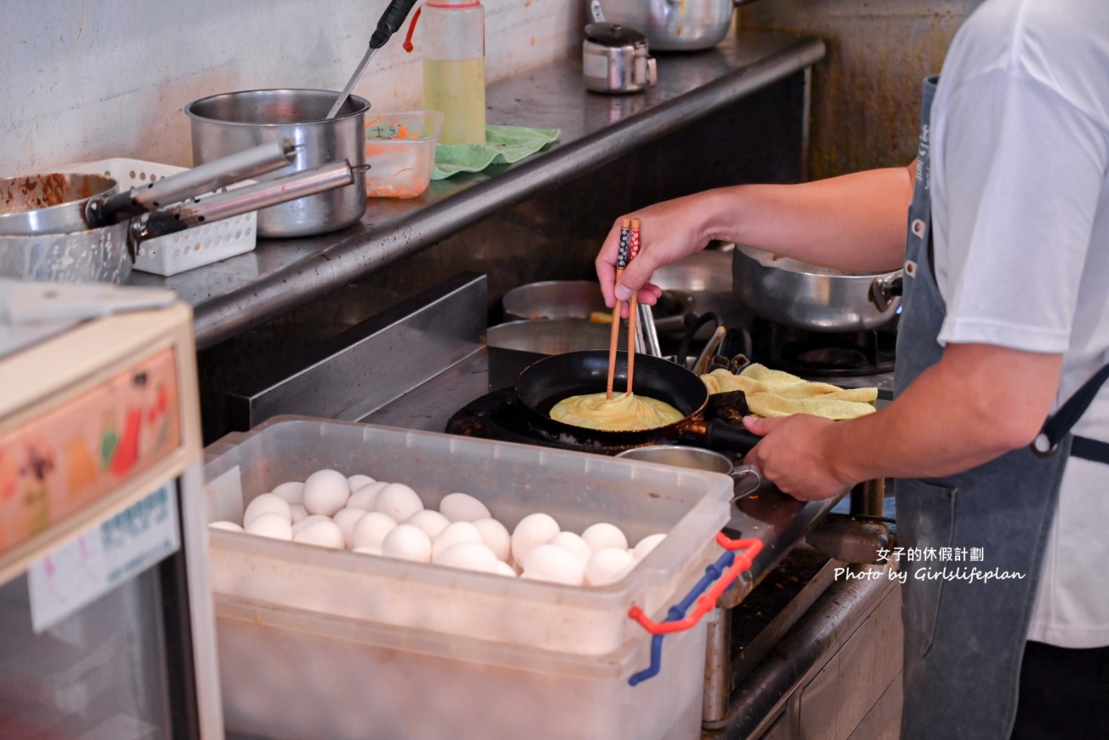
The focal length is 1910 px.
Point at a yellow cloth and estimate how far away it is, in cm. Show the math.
Pixel: (792, 394)
Edges: (701, 378), (874, 409)
Span in the image = sqrt((874 - 701)^2 + (409 - 378)^2) = 176 px
Real span ≈ 22.2 cm
Depth = focal length * real span / span in the image = 1910 * 22.2 / 176 = 240.9 cm
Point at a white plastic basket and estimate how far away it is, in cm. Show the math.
Pixel: (183, 241)
Edges: (70, 166), (232, 256)
Span in the image = sqrt((232 - 70)^2 + (256 - 166)^2) = 185 px
Real span ≈ 19.9 cm
Depth = focal length * real span / span in the image = 1910 * 19.9 / 185 = 205.5 cm
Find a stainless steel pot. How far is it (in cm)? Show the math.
Pixel: (310, 137)
Edges: (210, 96), (365, 199)
Span in the image = sqrt((365 - 210)^2 + (199 - 96)^2) = 186 px
Real span ≈ 20.6 cm
Depth = focal length * real span / span in the image = 1910 * 20.6 / 186 = 211.5 cm
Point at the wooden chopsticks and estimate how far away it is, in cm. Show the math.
Pixel: (632, 305)
Edges: (610, 398), (630, 219)
Span in the image = sqrt((630 - 610)^2 + (398 - 219)^2) = 180 px
Real span ≈ 21.3 cm
Depth = focal length * real span / span in the image = 1910 * 21.3 / 180 = 226.0 cm
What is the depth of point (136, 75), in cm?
222.0
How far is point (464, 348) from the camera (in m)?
2.554
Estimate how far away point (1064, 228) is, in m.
1.710
